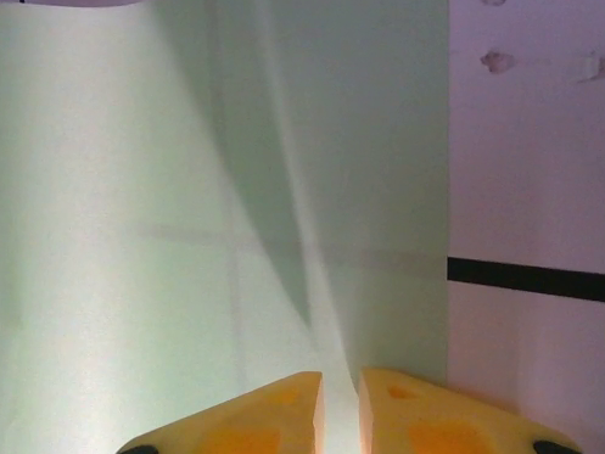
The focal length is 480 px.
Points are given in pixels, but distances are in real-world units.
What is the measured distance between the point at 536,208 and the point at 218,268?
7.6cm

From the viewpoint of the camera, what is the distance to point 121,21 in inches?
5.11

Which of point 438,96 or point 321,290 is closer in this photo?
point 438,96

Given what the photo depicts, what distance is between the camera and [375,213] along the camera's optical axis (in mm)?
86

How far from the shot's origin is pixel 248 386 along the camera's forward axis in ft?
0.39

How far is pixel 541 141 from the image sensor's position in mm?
65

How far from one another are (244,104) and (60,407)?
171mm

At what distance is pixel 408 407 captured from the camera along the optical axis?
73 millimetres

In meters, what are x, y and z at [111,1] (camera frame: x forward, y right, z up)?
(0.131, -0.052, 0.061)

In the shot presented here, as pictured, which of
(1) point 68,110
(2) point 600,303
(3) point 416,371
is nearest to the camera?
(2) point 600,303

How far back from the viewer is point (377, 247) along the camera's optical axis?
87 mm

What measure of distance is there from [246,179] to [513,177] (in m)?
0.06

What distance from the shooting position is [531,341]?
0.233ft

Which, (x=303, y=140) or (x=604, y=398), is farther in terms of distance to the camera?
(x=303, y=140)

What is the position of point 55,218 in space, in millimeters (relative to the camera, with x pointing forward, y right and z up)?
(179, -89, 3)

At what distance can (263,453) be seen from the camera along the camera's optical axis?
72 mm

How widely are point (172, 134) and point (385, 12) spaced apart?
6.5 cm
